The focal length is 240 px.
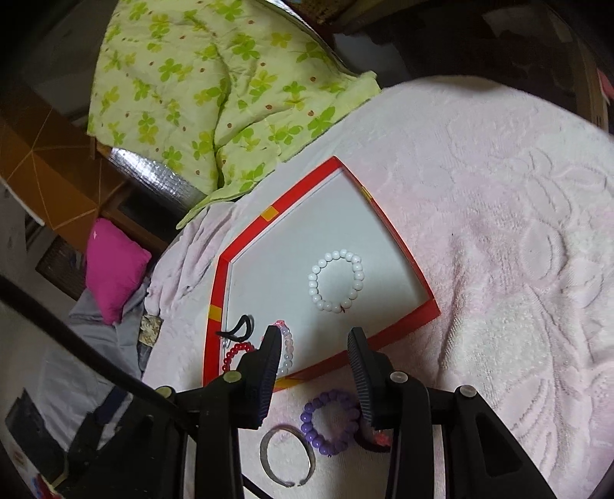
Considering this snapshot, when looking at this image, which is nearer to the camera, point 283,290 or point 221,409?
point 221,409

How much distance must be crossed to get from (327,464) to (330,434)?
0.028 m

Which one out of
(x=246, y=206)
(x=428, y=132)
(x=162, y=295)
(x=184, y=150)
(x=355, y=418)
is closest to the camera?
(x=355, y=418)

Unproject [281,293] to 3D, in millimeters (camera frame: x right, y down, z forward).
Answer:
(-35, 27, 274)

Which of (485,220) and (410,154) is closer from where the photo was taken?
(485,220)

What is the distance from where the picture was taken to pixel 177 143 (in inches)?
27.84

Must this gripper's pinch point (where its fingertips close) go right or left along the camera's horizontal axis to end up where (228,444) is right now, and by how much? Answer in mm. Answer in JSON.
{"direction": "left", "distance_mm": 23}

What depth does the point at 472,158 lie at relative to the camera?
0.191 m

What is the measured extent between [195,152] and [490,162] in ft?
2.911

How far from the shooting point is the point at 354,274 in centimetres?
21.9

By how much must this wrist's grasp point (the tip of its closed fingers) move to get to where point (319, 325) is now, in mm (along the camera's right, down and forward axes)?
(6, 14, 87)

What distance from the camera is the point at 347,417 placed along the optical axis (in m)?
0.151

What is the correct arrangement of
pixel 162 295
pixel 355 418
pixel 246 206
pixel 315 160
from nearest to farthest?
1. pixel 355 418
2. pixel 315 160
3. pixel 246 206
4. pixel 162 295

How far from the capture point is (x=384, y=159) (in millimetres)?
288

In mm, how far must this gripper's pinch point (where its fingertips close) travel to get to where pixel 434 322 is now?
91

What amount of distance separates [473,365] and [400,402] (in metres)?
0.092

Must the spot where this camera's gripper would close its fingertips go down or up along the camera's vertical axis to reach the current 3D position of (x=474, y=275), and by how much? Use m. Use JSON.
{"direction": "up", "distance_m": 0.033}

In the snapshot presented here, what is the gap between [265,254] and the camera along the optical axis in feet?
1.132

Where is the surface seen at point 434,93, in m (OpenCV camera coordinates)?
(0.226, -0.325, 0.296)

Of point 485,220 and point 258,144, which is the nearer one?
point 485,220

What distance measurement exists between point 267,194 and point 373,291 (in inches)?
15.39

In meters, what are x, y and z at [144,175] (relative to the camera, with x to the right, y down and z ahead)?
(-0.780, -0.446, 0.837)

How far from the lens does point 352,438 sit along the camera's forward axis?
0.460ft

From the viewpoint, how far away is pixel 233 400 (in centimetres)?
6.8

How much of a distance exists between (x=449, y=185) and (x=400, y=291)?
0.415 feet

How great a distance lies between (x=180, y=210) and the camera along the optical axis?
1.010m

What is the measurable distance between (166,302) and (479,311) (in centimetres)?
77.6
